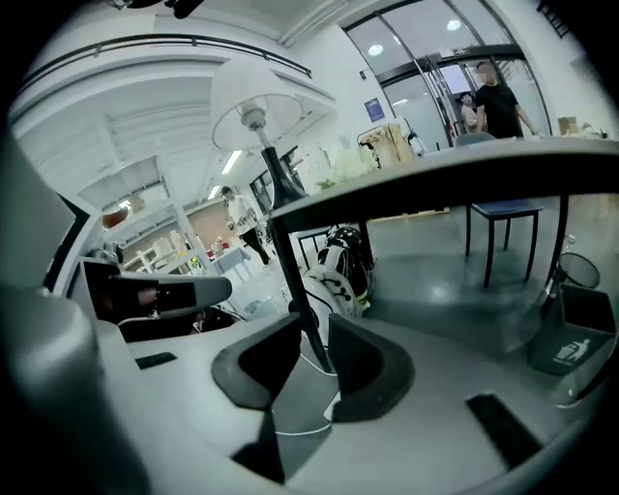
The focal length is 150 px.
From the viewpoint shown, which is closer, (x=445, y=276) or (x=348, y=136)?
(x=445, y=276)

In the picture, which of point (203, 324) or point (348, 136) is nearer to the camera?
point (203, 324)

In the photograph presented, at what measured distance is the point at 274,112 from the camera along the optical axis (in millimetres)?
265

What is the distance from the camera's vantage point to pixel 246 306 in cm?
139.4

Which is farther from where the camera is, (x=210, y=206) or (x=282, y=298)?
(x=210, y=206)

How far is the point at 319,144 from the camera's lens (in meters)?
3.076

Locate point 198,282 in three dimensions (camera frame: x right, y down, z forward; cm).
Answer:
(-9.7, 3.3, 10.3)

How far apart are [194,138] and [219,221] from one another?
330.6 cm

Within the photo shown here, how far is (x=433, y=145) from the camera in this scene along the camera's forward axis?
2.081 m

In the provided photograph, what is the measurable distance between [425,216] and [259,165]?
4.789 m

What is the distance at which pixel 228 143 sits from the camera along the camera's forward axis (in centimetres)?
28.7

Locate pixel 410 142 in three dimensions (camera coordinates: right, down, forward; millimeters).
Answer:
(1691, -1778, 1981)

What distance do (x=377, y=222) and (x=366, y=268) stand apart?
1.416 metres

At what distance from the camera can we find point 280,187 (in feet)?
1.001

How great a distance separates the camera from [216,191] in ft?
14.462

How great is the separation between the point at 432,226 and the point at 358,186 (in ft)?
5.666

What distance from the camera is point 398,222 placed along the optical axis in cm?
176.2

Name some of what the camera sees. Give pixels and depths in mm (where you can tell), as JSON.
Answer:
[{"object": "grey bin", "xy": [572, 338]}, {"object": "white bag", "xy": [338, 263], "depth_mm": 720}, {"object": "black table leg", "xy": [296, 280], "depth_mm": 408}]
